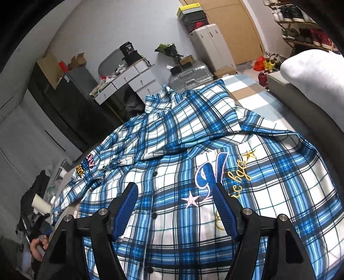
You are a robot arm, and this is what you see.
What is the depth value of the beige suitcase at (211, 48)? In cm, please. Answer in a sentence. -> The distance between the lens and the beige suitcase at (211, 48) is 110.1 cm.
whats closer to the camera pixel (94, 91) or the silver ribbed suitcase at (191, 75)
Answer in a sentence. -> Between the silver ribbed suitcase at (191, 75) and pixel (94, 91), the nearer to the camera turns out to be the silver ribbed suitcase at (191, 75).
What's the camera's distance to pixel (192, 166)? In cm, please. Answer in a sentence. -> From the lens, pixel (192, 166) is about 22.3 cm away.
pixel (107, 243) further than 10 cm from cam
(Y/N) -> N
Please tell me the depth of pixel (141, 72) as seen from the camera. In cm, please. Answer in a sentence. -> From where the picture was taken, pixel (141, 72) is about 134.4 cm away.
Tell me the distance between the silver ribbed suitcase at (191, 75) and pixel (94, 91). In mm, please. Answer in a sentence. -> The vector from the silver ribbed suitcase at (191, 75) to pixel (94, 91) has a length of 1320 mm.
